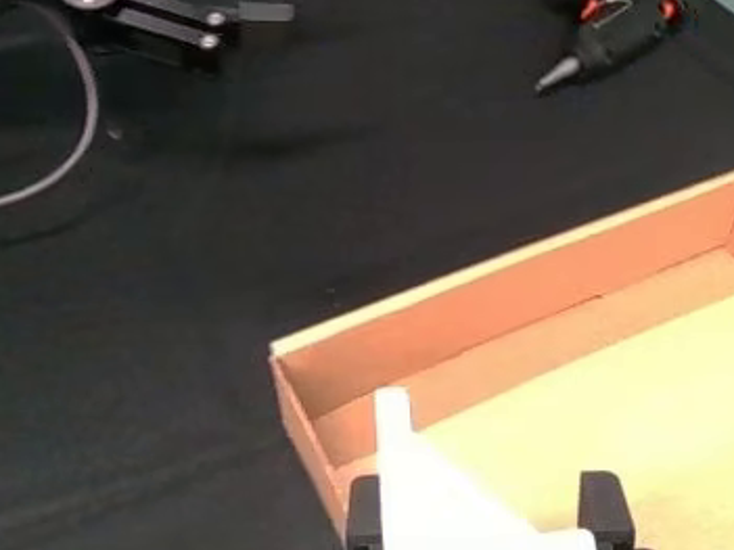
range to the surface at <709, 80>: 0.425 meters
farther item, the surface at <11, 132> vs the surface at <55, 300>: the surface at <11, 132>
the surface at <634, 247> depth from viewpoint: 0.312 meters
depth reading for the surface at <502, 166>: 0.379 meters
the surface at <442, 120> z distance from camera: 0.402 meters
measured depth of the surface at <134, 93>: 0.412 meters
